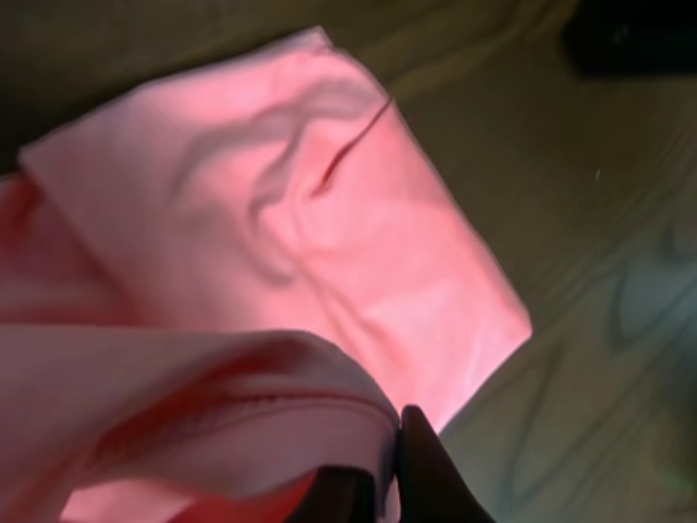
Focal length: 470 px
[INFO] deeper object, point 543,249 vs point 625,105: point 625,105
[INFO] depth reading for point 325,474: 7 cm
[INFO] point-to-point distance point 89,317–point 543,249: 27 cm
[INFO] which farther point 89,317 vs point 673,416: point 673,416
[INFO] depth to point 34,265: 19 cm
